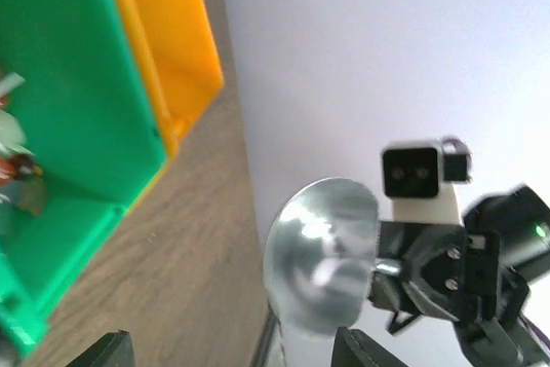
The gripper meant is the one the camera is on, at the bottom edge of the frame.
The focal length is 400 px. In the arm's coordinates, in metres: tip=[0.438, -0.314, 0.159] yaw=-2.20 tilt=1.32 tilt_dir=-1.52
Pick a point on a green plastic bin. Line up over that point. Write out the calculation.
Green plastic bin: at (80, 106)
Spot straight below the gripper: (18, 344)
Error right in the picture ≈ 0.051 m
Error up in the picture ≈ 0.104 m
Picture right, in the arm's axes = (cos(yaw), sin(yaw)) = (cos(-2.20), sin(-2.20)) = (-0.589, -0.808)
Picture up, in the arm's axes = (-sin(yaw), cos(yaw)) = (0.808, -0.589)
Move = error right × picture right + error up × picture up = 0.051 × (-0.589, -0.808) + 0.104 × (0.808, -0.589) = (0.054, -0.102) m
New position = tip + move = (0.438, -0.314) + (0.054, -0.102) = (0.492, -0.416) m
Length of the move = √(0.054² + (-0.102)²) = 0.115 m
Lined up to begin with (within 0.02 m)? 0.115 ≥ 0.02, so no
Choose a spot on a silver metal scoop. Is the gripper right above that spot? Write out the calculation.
Silver metal scoop: at (322, 242)
Spot straight below the gripper: (18, 344)
Error right in the picture ≈ 0.109 m
Error up in the picture ≈ 0.039 m
Picture right, in the arm's axes = (cos(yaw), sin(yaw)) = (cos(-2.20), sin(-2.20)) = (-0.589, -0.808)
Picture up, in the arm's axes = (-sin(yaw), cos(yaw)) = (0.808, -0.589)
Move = error right × picture right + error up × picture up = 0.109 × (-0.589, -0.808) + 0.039 × (0.808, -0.589) = (-0.033, -0.111) m
New position = tip + move = (0.438, -0.314) + (-0.033, -0.111) = (0.405, -0.425) m
Length of the move = √((-0.033)² + (-0.111)²) = 0.116 m
Lined up (within 0.02 m)? 0.116 ≥ 0.02, so no
